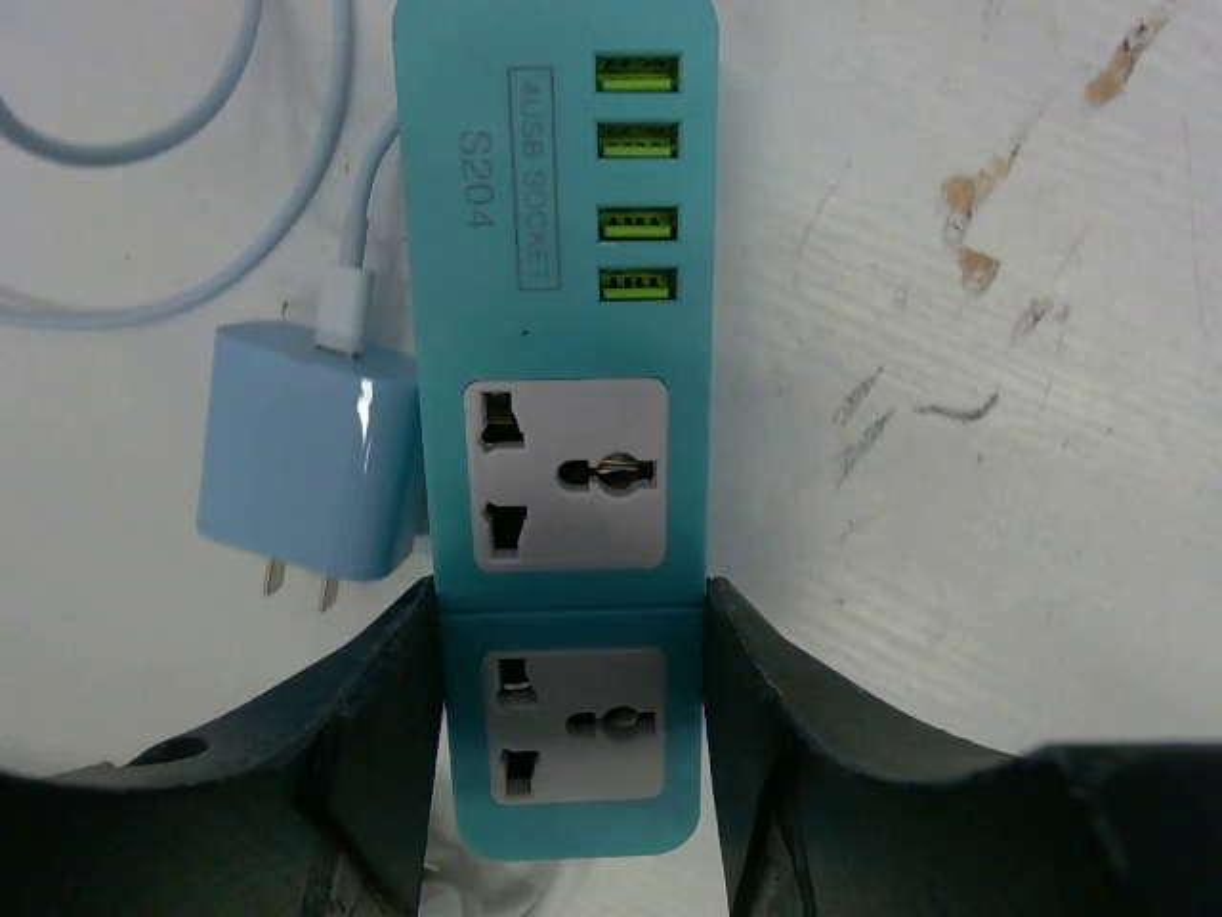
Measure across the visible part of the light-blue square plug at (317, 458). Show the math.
True size ≈ 4.3 cm
Opposite edges: (305, 568), (330, 352)
Size in the image = √((330 - 305)² + (568 - 352)²) = 217 px
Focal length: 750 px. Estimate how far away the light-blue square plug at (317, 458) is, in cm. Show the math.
Depth = focal length · true size / size in the image = 750 · 4.3 / 217 = 14.9 cm
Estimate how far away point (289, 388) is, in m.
0.138
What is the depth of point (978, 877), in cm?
4.1
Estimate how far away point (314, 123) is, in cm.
15.1
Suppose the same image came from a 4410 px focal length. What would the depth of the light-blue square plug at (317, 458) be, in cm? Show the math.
Depth = focal length · true size / size in the image = 4410 · 4.3 / 217 = 87.4 cm
